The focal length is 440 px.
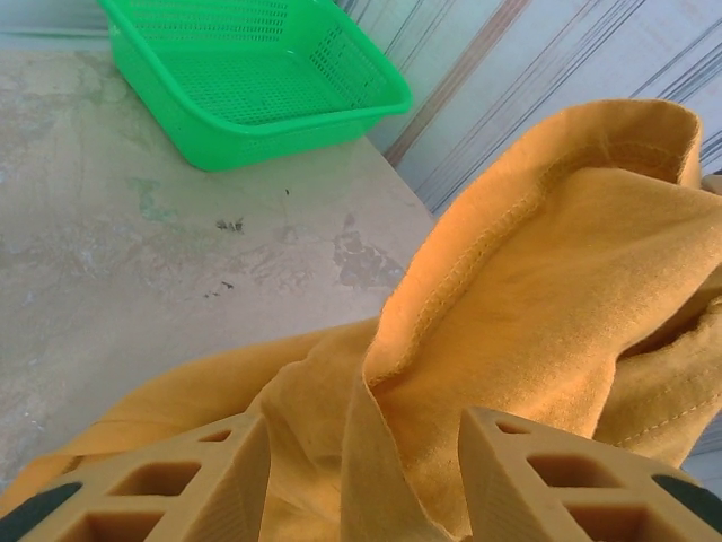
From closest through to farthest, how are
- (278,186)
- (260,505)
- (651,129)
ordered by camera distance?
(260,505)
(651,129)
(278,186)

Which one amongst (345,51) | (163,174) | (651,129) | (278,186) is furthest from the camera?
(345,51)

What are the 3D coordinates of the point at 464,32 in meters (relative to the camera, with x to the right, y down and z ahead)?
(0.155, -0.339, 0.627)

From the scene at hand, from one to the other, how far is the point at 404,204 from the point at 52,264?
1.466 ft

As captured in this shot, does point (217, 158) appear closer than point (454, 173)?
Yes

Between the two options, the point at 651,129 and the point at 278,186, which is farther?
the point at 278,186

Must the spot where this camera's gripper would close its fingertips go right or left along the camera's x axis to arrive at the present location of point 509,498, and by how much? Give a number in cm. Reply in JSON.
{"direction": "right", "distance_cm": 2.2}

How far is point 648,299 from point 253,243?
0.411m

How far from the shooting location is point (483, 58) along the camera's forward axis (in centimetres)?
62.4

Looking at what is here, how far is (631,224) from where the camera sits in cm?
11.0

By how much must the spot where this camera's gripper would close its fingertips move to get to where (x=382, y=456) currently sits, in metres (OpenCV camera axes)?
(0.005, 0.009, 0.006)

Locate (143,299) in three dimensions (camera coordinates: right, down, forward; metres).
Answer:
(-0.181, 0.027, 0.373)

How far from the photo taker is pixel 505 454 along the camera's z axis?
70mm

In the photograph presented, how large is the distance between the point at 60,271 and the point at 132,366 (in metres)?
0.098

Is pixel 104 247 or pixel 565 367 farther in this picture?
pixel 104 247

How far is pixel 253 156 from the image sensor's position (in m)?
0.498

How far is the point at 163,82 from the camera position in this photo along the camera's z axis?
0.393 meters

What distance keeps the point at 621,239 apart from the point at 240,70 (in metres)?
0.616

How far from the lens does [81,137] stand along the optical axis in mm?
429

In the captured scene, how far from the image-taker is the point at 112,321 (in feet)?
1.150

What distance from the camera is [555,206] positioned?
0.417 feet

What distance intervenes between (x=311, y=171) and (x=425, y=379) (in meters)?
0.506

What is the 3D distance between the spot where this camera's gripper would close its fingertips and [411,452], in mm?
18

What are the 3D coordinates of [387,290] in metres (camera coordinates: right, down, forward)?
(0.038, 0.027, 0.534)

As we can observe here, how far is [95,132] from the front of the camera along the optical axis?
440 millimetres

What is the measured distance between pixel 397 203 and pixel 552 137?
522mm

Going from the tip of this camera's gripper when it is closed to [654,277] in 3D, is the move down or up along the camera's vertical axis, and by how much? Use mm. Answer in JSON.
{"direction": "up", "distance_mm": 32}
